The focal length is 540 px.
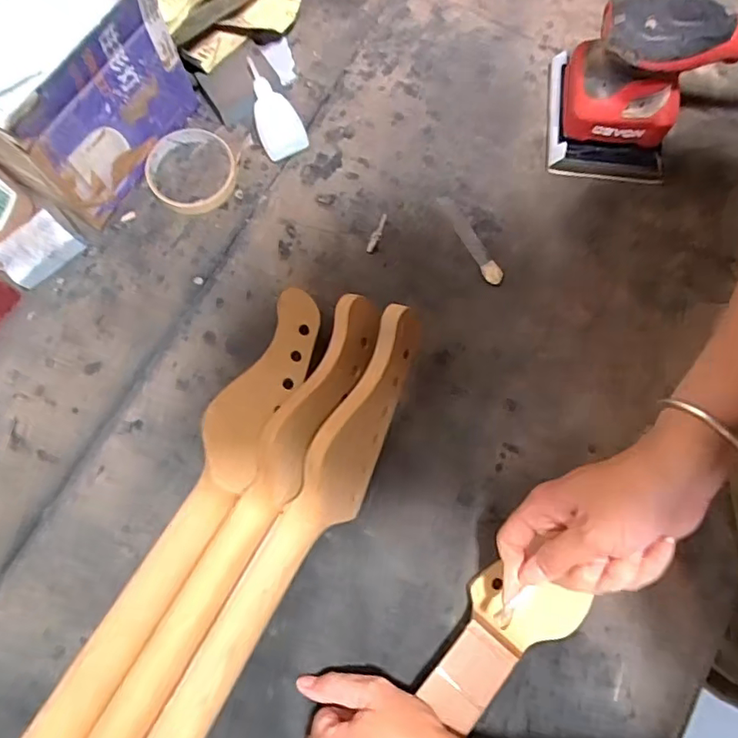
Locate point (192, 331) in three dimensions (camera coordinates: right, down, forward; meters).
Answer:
(-0.160, -0.034, 0.492)

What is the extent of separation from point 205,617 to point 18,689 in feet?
0.529

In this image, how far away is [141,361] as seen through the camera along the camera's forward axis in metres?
0.482

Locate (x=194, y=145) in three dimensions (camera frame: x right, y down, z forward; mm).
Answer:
(-172, -219, 532)

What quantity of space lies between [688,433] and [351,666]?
299 millimetres

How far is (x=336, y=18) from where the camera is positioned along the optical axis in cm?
56.7

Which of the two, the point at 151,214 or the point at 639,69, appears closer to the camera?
the point at 639,69

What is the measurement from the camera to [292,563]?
0.412 metres

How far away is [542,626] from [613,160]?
0.428 meters

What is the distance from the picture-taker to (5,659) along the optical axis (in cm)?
41.9

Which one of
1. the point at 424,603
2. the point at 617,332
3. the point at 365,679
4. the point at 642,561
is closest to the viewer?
the point at 642,561

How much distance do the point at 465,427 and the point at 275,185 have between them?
29.4 centimetres

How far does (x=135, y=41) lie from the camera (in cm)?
43.6

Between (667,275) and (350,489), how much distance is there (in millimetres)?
355

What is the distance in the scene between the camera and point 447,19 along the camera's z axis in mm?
569

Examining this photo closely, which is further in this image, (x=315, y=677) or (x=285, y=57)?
(x=285, y=57)

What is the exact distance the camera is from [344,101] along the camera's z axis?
21.58 inches

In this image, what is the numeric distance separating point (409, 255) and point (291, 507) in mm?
255

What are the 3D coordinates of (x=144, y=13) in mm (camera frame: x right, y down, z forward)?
(-176, -279, 426)

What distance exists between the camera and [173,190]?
0.528 m

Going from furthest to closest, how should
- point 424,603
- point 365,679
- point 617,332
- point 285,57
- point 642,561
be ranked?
point 285,57 → point 617,332 → point 424,603 → point 365,679 → point 642,561

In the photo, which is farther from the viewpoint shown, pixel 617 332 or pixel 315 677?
pixel 617 332

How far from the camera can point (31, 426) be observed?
1.532 feet
